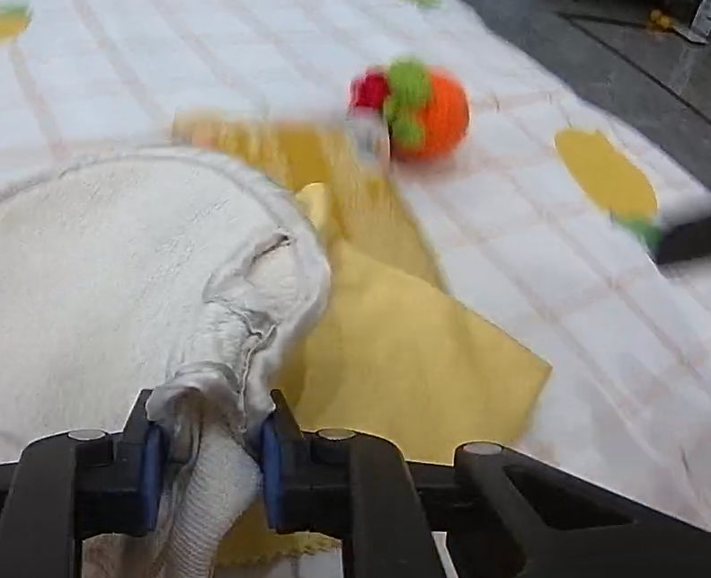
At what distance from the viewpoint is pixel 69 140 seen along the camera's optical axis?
24.8cm

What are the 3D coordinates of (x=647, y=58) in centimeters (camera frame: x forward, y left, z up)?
(219.3, -109.7, 79.7)

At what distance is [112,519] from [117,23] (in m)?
0.32

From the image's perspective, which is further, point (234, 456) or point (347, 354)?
point (347, 354)

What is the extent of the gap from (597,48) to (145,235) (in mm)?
2210

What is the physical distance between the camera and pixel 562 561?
6.9 centimetres

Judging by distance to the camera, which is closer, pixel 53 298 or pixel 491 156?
pixel 53 298

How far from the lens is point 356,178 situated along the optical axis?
24.0 cm

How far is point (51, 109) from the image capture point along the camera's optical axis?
259mm

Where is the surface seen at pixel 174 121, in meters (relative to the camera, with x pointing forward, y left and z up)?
(0.278, 0.077, 0.072)

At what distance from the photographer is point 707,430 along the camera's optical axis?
235 millimetres

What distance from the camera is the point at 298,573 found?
14.5cm

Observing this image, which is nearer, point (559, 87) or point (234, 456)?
point (234, 456)

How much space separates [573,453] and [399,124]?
15.6cm

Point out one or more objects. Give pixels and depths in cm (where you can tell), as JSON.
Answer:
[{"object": "lemon-print bed cover", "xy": [126, 51], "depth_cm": 31.3}, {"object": "cream fleecy cloth", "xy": [81, 276], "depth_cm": 15.5}, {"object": "yellow cloth", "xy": [386, 341]}]

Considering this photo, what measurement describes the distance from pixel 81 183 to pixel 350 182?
0.10 m

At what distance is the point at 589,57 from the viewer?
76.38 inches

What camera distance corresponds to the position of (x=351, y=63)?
36.9 centimetres
